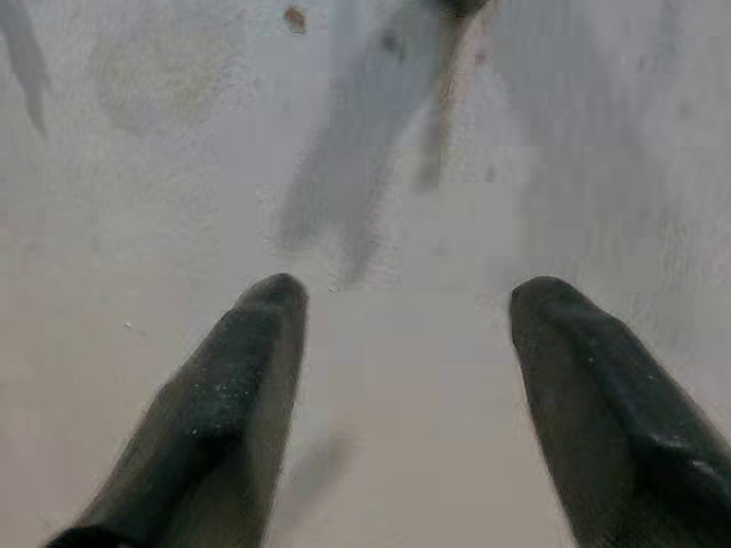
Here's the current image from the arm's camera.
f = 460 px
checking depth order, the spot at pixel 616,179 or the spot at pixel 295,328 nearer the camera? The spot at pixel 295,328.
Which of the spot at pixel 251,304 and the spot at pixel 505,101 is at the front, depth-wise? The spot at pixel 251,304.
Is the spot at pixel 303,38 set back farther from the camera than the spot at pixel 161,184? Nope.
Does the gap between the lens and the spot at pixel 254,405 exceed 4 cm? Yep.
